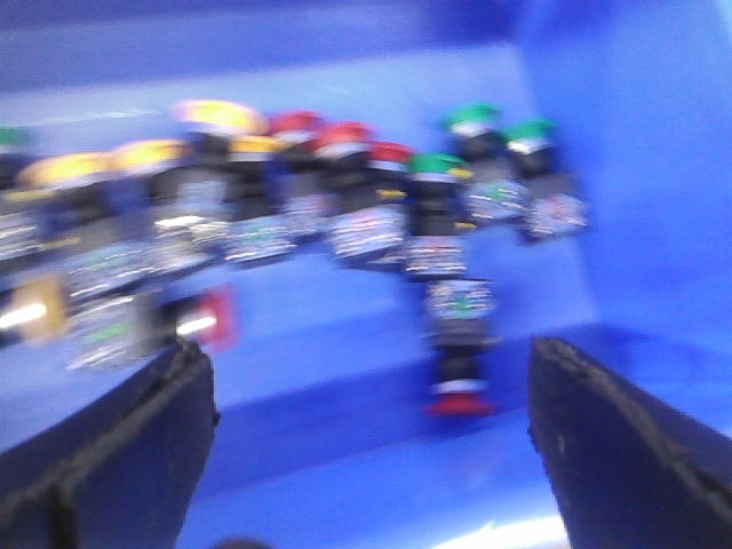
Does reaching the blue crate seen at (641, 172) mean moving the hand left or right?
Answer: right
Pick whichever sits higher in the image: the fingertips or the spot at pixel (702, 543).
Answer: the fingertips
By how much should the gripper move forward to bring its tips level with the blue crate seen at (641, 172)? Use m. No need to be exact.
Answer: 0.21 meters
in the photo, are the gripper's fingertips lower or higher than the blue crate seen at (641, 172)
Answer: lower
